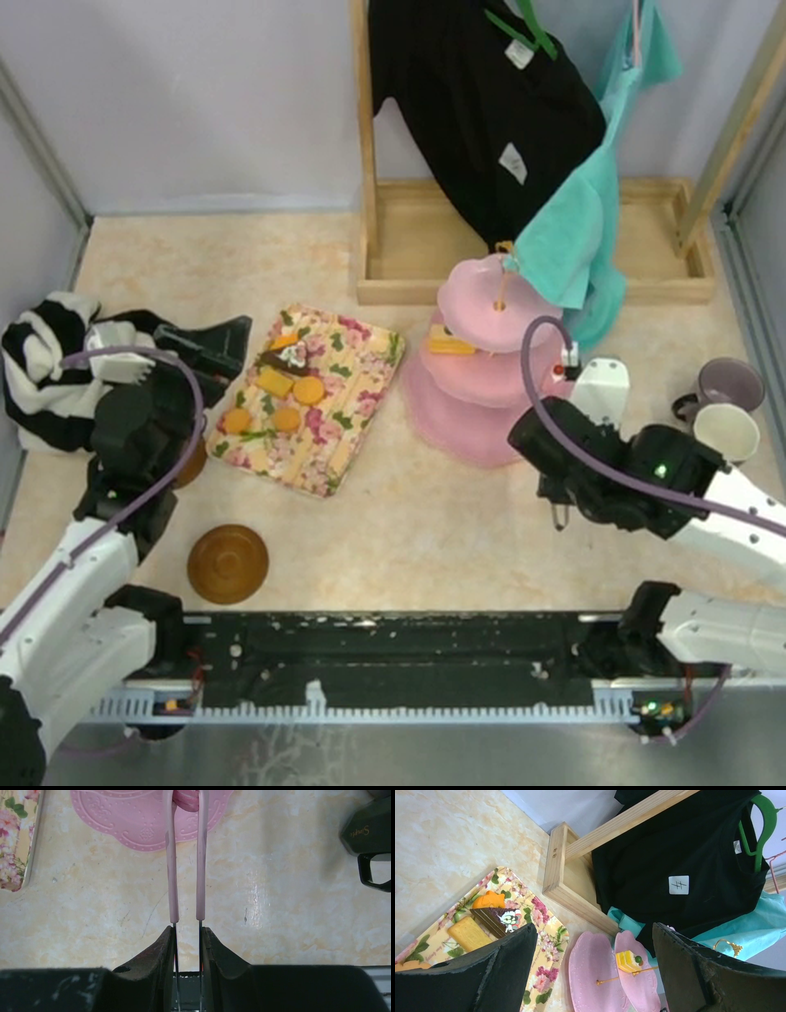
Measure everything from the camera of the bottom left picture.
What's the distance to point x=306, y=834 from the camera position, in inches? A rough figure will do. The camera is 11 inches from point x=306, y=834.
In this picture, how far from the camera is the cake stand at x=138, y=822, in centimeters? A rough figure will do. Around 30 centimeters.
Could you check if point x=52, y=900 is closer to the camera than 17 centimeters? no
